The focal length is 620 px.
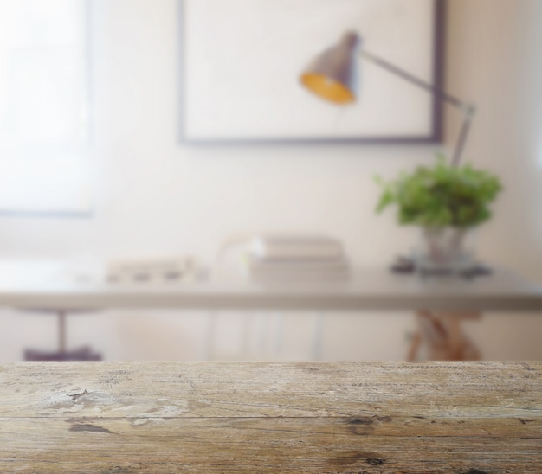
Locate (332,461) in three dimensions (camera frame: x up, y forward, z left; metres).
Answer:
(-0.10, 0.27, -0.03)

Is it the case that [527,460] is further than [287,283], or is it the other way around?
[287,283]

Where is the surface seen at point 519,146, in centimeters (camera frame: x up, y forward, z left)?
(33, 226, -91)

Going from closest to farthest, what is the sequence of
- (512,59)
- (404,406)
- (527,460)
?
1. (527,460)
2. (404,406)
3. (512,59)

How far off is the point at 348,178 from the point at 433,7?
0.67 metres

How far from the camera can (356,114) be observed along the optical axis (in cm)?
229

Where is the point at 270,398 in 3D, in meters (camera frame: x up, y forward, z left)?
(-0.09, 0.33, 0.00)

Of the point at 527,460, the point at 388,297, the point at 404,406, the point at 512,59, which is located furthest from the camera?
the point at 512,59

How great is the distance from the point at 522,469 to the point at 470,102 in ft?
7.13

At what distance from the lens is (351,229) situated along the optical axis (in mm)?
2348

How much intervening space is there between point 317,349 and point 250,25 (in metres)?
1.23

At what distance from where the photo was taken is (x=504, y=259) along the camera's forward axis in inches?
90.9

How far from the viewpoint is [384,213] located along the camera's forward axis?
2336 millimetres

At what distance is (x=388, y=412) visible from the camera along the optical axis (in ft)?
1.04

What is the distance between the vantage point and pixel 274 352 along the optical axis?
1.82 m

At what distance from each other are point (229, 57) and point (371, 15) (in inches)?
21.3

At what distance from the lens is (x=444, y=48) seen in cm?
222

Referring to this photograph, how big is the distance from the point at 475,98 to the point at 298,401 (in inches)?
84.5

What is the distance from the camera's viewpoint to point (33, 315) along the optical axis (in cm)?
244

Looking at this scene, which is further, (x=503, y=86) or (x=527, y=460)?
(x=503, y=86)

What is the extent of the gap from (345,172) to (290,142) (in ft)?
0.78

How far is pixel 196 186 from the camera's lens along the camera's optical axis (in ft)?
7.73
